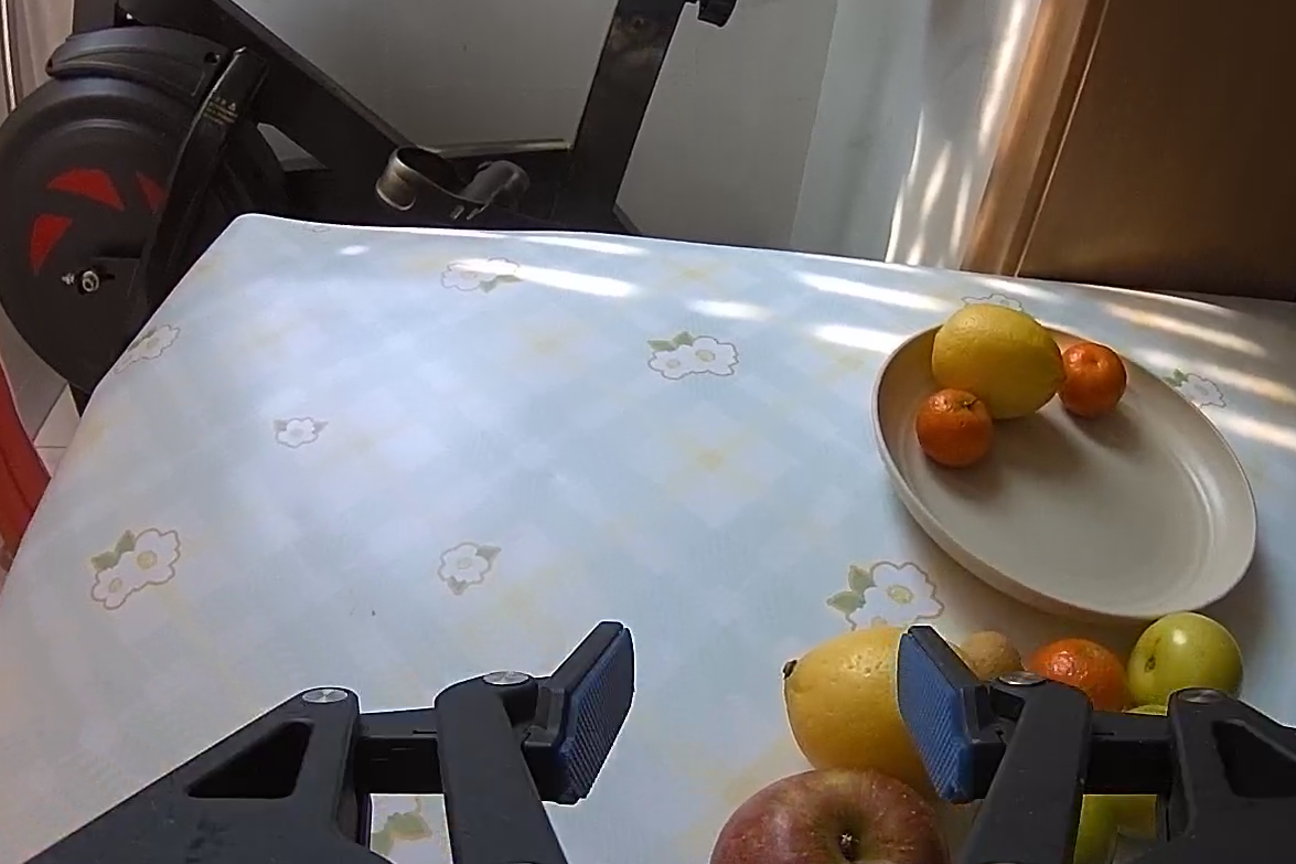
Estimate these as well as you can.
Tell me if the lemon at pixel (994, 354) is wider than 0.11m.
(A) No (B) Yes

A

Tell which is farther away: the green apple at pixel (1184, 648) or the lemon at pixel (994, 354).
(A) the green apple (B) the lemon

B

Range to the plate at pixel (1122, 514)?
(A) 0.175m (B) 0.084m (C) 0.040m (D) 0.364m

D

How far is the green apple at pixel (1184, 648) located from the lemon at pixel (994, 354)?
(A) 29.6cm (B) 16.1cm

B

